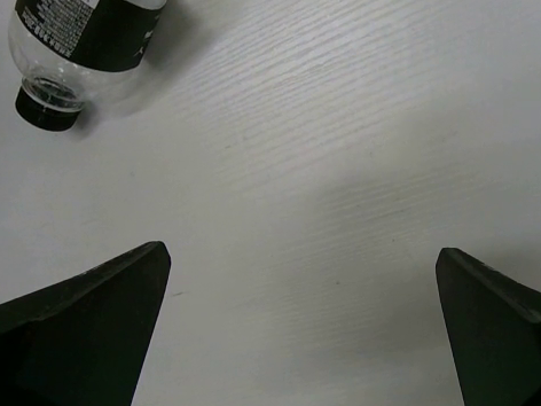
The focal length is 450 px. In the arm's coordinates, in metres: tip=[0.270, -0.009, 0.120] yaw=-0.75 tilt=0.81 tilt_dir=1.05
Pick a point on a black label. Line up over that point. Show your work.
Black label: at (94, 29)
Spot straight below the gripper: (353, 219)
Offset right in the picture ≈ -0.117 m
Offset up in the picture ≈ 0.093 m
Picture right, in the arm's axes = (cos(yaw), sin(yaw)) = (cos(-0.75), sin(-0.75)) = (0.732, -0.682)
Picture up, in the arm's axes = (-sin(yaw), cos(yaw)) = (0.682, 0.732)
Move = offset right × picture right + offset up × picture up = -0.117 × (0.732, -0.682) + 0.093 × (0.682, 0.732) = (-0.022, 0.148) m
New position = tip + move = (0.270, -0.009) + (-0.022, 0.148) = (0.248, 0.139) m
Length of the move = √((-0.022)² + 0.148²) = 0.150 m
Lined up already (within 0.02 m)? 0.150 ≥ 0.02, so no
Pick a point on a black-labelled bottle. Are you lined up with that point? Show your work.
Black-labelled bottle: at (92, 0)
Spot straight below the gripper: (353, 219)
Offset right in the picture ≈ -0.112 m
Offset up in the picture ≈ 0.104 m
Picture right, in the arm's axes = (cos(yaw), sin(yaw)) = (cos(-0.75), sin(-0.75)) = (0.732, -0.682)
Picture up, in the arm's axes = (-sin(yaw), cos(yaw)) = (0.682, 0.732)
Move = offset right × picture right + offset up × picture up = -0.112 × (0.732, -0.682) + 0.104 × (0.682, 0.732) = (-0.011, 0.153) m
New position = tip + move = (0.270, -0.009) + (-0.011, 0.153) = (0.259, 0.144) m
Length of the move = √((-0.011)² + 0.153²) = 0.153 m
Lined up (within 0.02 m)? 0.153 ≥ 0.02, so no
